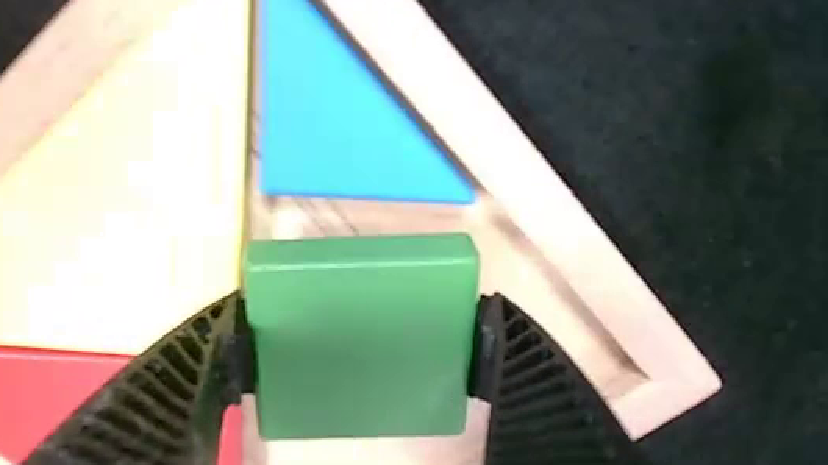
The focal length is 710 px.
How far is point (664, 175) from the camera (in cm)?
12.5
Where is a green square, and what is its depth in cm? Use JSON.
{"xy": [360, 337], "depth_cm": 11.7}
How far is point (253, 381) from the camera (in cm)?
12.3
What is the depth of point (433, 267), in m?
0.110
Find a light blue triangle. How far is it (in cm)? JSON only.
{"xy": [328, 113], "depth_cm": 11.3}
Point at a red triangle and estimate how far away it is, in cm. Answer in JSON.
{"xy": [17, 394], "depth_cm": 13.2}
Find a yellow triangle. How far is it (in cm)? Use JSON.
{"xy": [111, 220], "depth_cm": 11.9}
